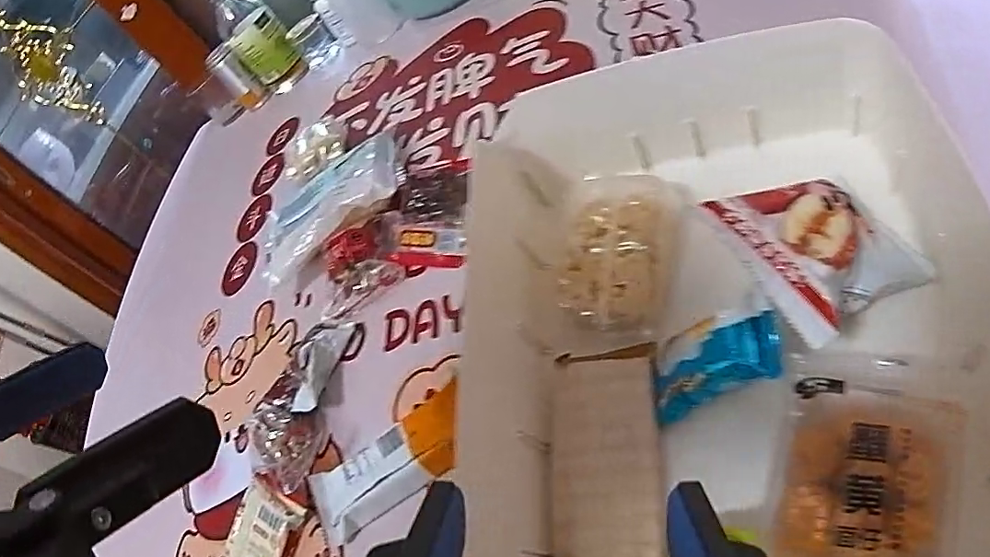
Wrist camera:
Tell me how wide the blue packet is.
[A] 6.9 cm
[B] 3.5 cm
[C] 0.9 cm
[D] 1.8 cm
Answer: [B] 3.5 cm
which is nearer, the blue packet or the white bin
[A] the blue packet
[B] the white bin
Answer: [A] the blue packet
Please determine how far apart the white bin seen at [810, 99] and the blue packet seen at [724, 353] are.
[A] 10.2 cm
[B] 18.1 cm
Answer: [B] 18.1 cm
